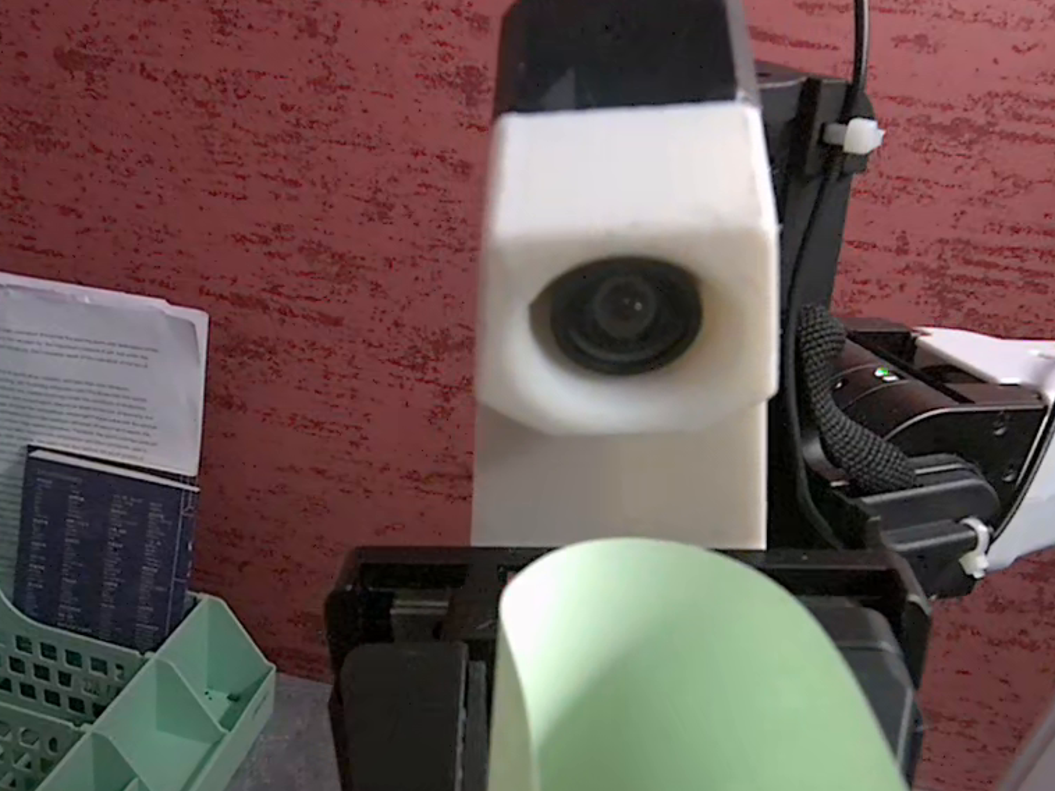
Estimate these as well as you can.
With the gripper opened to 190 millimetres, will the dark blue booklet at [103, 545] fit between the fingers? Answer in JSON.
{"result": true}
